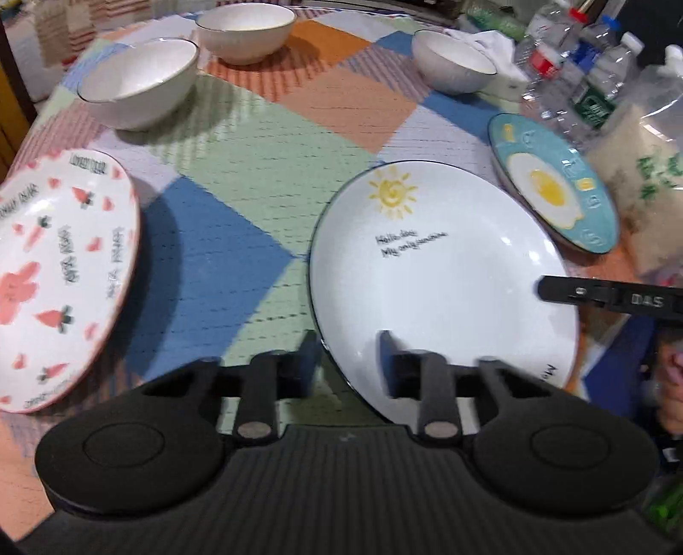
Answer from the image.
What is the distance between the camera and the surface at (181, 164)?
228 mm from the camera.
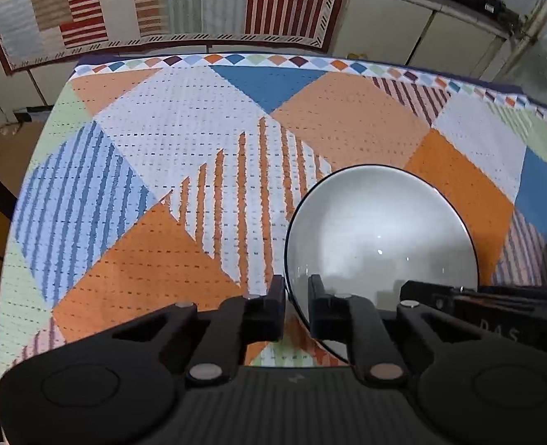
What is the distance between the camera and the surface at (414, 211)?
176 mm from the camera.
